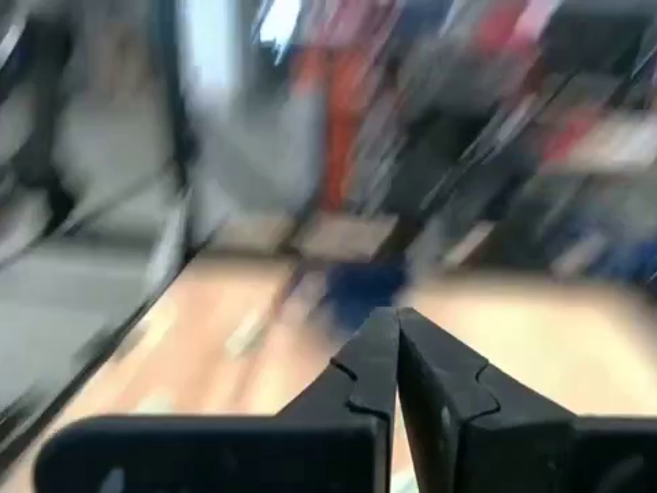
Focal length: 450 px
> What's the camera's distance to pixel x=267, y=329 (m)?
0.569 meters
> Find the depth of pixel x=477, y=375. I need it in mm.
68 millimeters
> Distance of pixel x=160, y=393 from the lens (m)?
0.470 meters
